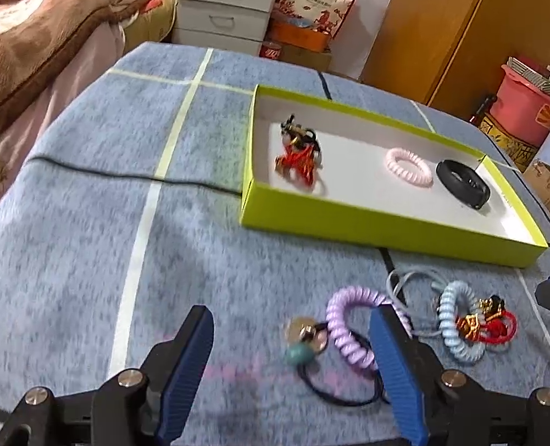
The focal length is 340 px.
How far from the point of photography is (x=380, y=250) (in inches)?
8.86

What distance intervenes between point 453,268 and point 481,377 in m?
0.091

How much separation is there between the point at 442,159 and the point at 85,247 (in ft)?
1.157

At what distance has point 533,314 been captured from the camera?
0.220m

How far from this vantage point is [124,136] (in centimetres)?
23.9

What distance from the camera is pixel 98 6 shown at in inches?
23.09

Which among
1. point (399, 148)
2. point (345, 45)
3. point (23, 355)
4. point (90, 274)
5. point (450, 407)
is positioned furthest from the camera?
point (345, 45)

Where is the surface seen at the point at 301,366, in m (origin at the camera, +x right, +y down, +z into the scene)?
(0.012, 0.069, 0.151)

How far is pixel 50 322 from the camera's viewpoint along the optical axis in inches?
5.11

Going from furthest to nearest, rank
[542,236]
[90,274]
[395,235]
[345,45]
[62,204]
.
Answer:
[345,45] → [542,236] → [395,235] → [62,204] → [90,274]

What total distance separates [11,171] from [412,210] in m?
0.519

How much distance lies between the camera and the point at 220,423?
12.3cm

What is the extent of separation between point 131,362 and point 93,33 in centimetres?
72.8

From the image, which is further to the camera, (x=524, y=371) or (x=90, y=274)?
(x=524, y=371)

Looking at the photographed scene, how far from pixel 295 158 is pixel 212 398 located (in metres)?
0.170

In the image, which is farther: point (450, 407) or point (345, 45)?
point (345, 45)

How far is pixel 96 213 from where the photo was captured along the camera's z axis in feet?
0.589

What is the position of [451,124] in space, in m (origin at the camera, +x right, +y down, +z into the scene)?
(0.278, -0.157, 0.467)

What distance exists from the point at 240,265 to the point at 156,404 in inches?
4.75

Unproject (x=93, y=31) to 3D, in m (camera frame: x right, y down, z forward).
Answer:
(-0.398, -0.413, 0.568)

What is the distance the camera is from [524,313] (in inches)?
8.57

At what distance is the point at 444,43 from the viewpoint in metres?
0.982

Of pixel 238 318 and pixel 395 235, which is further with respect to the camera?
pixel 395 235
